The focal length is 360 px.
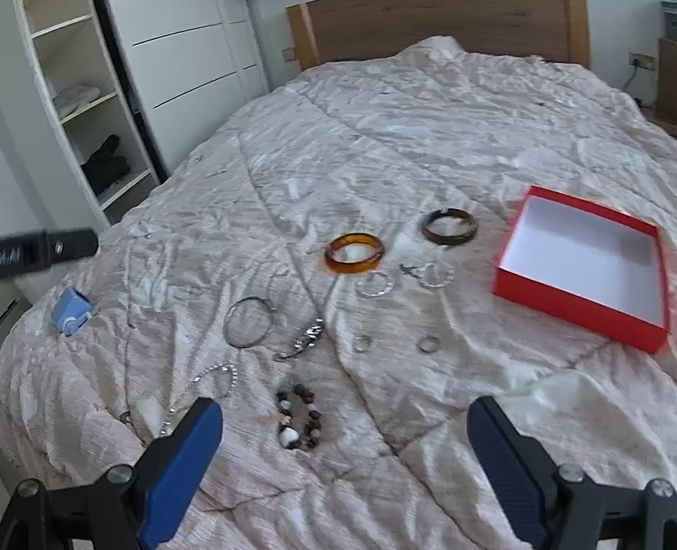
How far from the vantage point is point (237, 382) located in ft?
1.166

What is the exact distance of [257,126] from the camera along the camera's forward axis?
3.528ft

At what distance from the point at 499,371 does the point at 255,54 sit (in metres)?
2.158

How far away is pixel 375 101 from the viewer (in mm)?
1056

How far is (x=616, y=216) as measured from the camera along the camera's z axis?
1.241ft

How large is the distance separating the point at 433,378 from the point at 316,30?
1970mm

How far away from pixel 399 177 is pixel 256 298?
331mm

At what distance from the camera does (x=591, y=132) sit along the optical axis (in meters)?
0.701

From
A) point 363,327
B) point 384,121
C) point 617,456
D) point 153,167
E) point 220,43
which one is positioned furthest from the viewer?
point 220,43

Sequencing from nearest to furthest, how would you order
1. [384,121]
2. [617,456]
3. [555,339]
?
[617,456] < [555,339] < [384,121]

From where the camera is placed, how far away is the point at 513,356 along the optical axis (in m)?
0.294

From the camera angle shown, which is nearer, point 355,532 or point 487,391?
point 355,532

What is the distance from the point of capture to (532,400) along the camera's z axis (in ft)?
0.820

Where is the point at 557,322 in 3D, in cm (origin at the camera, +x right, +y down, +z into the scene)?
(22.3, 4.4, 31.3)

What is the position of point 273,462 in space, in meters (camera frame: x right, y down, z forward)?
(-0.058, 0.163, 0.279)

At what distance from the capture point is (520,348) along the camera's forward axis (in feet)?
0.976

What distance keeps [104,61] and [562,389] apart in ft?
5.326

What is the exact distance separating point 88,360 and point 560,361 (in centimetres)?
60.7

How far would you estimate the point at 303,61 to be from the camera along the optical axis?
1775mm

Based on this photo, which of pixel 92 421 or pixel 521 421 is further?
pixel 92 421

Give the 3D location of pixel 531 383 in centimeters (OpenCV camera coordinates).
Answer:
(16.7, 9.2, 26.7)

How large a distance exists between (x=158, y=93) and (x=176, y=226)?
92.9cm
